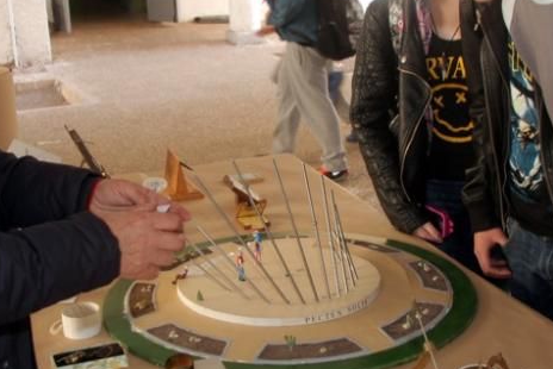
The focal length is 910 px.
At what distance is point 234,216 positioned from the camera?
2.28 m

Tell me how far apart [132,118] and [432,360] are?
221 inches

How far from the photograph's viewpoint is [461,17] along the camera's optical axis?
1860 mm

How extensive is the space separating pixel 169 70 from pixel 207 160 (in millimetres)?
3561

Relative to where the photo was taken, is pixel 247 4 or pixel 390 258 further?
pixel 247 4

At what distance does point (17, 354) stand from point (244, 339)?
45 centimetres

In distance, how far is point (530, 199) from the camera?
70.5 inches

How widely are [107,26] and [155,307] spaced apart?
11566mm

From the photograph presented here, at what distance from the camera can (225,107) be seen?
702cm

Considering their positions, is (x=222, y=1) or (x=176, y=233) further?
(x=222, y=1)

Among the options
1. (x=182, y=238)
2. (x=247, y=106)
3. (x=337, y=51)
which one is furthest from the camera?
(x=247, y=106)

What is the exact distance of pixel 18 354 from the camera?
4.01ft

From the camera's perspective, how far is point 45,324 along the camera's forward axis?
170cm

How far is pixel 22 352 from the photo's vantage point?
4.05ft

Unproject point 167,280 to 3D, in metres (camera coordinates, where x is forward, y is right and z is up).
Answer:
(1.83, -0.22, -0.19)

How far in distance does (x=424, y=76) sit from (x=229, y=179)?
2.16 ft

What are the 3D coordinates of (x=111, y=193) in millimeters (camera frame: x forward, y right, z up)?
(1518, -277, -15)

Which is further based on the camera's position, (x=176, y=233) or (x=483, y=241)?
(x=483, y=241)

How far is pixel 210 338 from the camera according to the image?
1.56 metres

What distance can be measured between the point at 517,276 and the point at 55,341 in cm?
94

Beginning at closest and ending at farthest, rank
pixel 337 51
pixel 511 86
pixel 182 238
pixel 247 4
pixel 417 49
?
1. pixel 182 238
2. pixel 511 86
3. pixel 417 49
4. pixel 337 51
5. pixel 247 4

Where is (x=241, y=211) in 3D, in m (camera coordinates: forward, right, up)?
(2.26, -0.09, -0.07)

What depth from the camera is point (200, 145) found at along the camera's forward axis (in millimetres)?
5871
